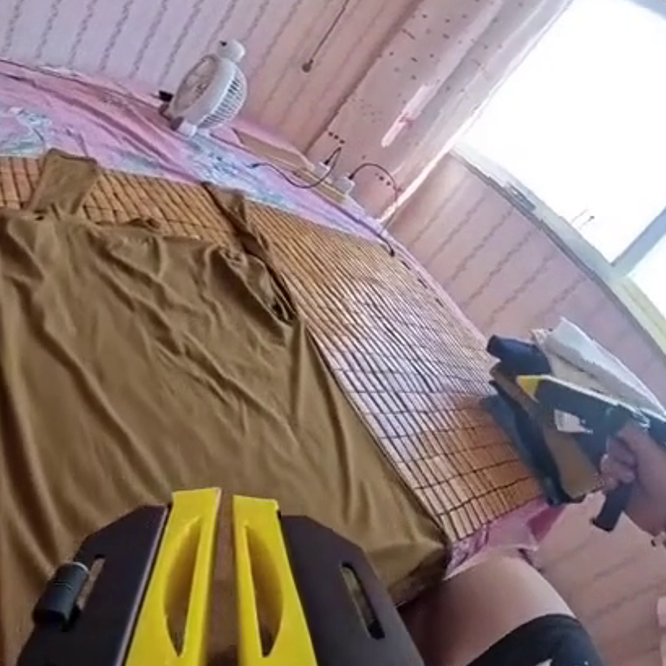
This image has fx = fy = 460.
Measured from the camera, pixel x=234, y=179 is 47 in away.
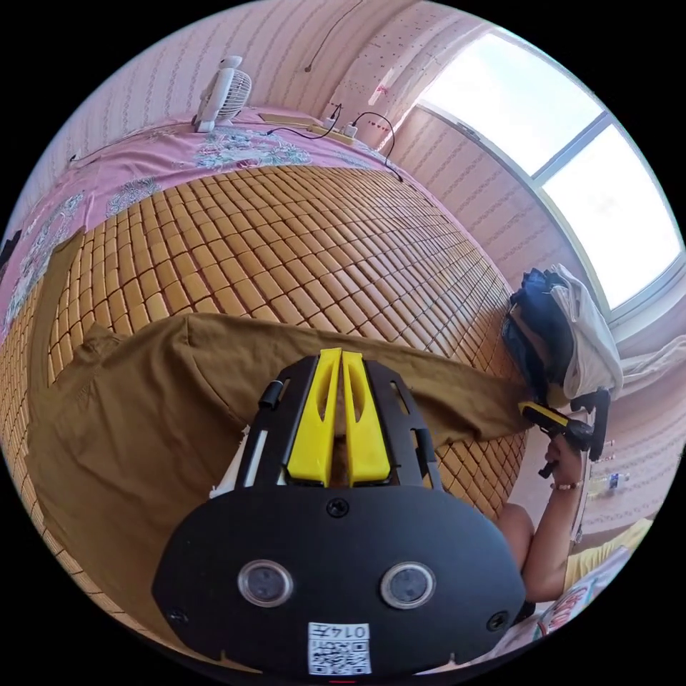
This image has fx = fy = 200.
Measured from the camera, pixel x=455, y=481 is 9 in away.
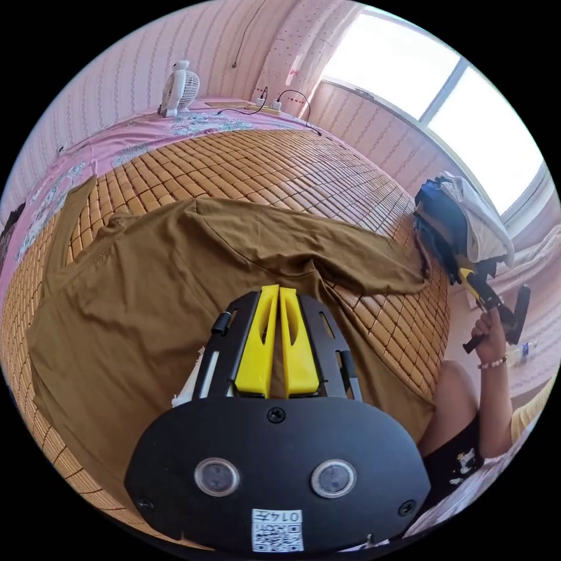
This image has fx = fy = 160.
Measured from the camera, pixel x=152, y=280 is 6 in away.
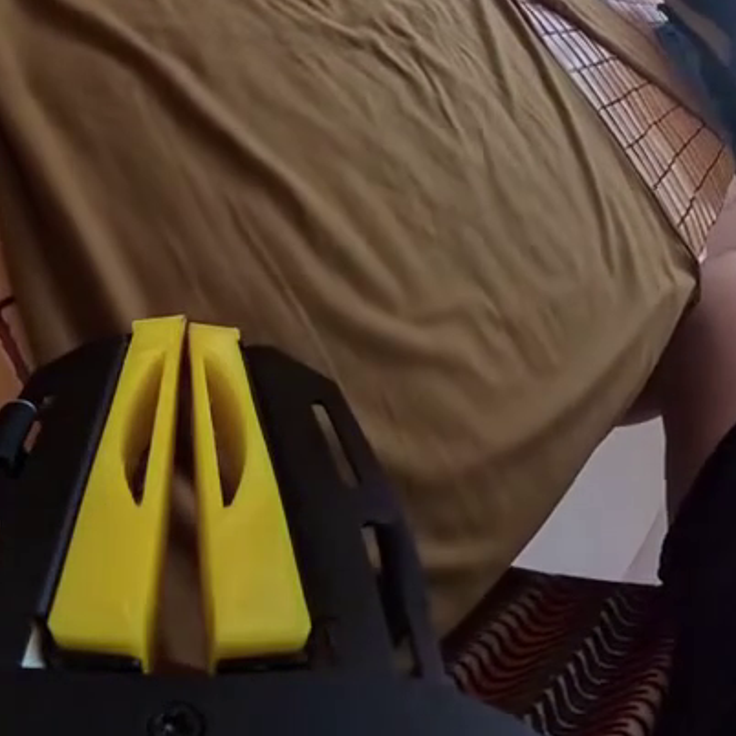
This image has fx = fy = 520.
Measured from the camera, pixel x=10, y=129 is 6 in away.
